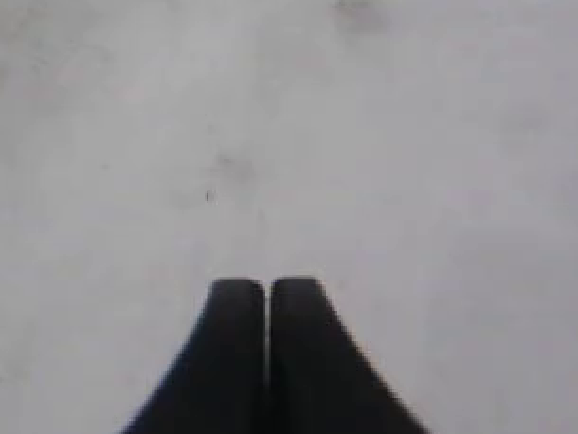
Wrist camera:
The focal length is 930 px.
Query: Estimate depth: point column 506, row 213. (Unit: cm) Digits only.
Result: 23.5
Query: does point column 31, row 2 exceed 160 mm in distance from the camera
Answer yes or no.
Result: Yes
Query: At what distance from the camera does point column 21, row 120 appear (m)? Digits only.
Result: 0.266
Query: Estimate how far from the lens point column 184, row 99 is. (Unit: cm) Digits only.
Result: 26.4
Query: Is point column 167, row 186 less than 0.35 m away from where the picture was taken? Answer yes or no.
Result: Yes
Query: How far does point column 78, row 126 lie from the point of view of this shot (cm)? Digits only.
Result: 26.3
